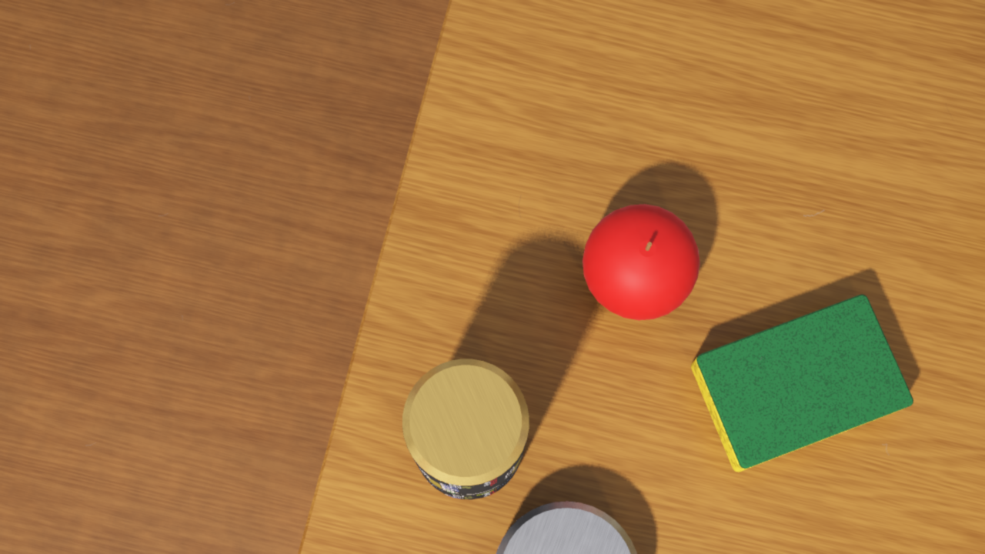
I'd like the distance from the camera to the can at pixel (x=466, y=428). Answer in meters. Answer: 0.662m
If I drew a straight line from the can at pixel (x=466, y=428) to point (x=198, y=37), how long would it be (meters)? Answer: 1.219m
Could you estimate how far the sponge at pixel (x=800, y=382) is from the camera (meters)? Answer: 0.763m
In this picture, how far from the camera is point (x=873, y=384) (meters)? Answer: 0.763m
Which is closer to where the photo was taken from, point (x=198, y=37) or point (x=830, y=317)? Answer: Point (x=830, y=317)
